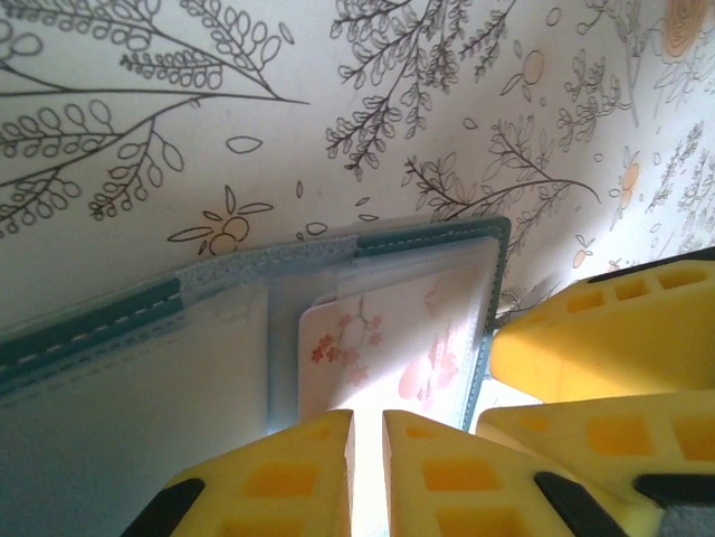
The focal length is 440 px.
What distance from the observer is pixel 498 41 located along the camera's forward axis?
107 millimetres

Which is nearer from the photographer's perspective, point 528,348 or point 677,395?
point 677,395

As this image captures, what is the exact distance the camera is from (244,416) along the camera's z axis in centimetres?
9.1

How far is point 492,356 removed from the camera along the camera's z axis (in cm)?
12.8

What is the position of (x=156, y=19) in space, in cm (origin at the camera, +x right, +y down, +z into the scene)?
(-3.0, -3.6, 6.3)

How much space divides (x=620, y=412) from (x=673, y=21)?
0.157 m

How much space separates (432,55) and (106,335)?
8.6cm

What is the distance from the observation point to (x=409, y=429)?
79mm

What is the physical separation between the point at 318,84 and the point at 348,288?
0.143 ft

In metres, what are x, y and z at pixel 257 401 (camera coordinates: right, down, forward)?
(-0.022, 0.028, 0.093)

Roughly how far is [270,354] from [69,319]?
0.037m

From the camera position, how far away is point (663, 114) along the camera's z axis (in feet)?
0.598

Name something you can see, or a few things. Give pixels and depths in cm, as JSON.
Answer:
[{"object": "pale pink credit card", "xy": [380, 336], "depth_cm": 11.0}]

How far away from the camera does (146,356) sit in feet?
0.251

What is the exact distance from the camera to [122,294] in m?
0.072

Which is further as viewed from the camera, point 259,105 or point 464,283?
point 464,283

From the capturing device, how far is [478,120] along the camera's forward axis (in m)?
0.113

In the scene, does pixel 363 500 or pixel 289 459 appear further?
pixel 363 500
